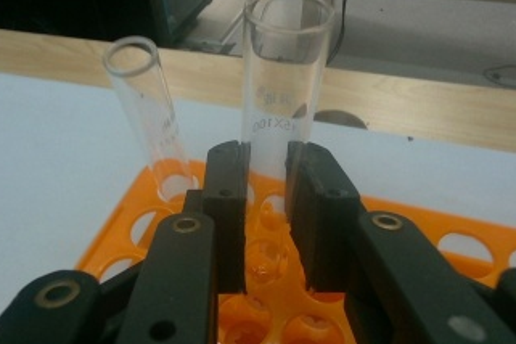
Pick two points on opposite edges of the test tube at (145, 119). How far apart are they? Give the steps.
Physical size ≈ 1.5 cm
Edges: (130, 126), (173, 108)
Apparent size = √((173 − 130)² + (126 − 108)²) = 47 px
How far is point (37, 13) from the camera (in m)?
1.054
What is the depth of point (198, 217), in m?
0.076
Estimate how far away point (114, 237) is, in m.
0.136
